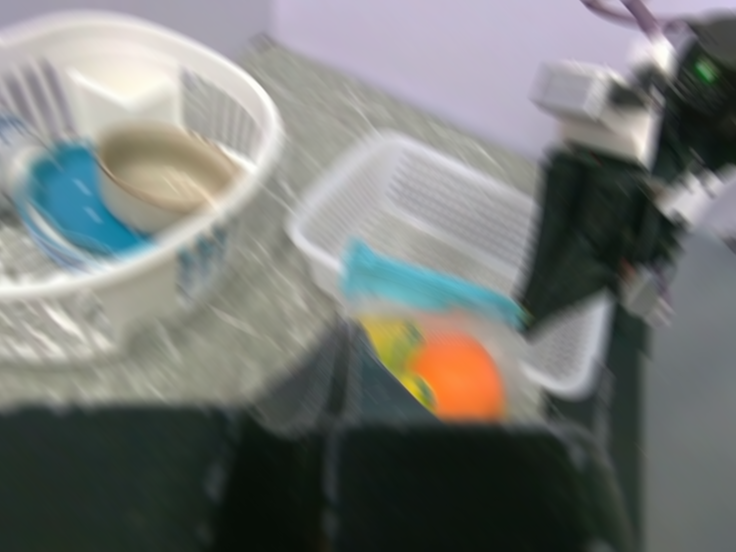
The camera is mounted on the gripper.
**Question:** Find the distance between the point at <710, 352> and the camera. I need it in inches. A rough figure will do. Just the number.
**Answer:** 25

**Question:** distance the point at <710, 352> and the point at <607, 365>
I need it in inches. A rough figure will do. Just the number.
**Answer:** 8

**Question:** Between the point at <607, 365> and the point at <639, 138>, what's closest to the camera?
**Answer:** point at <639, 138>

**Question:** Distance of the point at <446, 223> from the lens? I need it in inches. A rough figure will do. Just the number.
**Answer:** 26

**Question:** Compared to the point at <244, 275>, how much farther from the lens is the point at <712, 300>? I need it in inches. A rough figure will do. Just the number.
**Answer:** 7

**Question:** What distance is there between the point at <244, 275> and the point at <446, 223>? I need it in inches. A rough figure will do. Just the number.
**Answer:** 12

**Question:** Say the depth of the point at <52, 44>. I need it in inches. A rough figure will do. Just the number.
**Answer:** 20

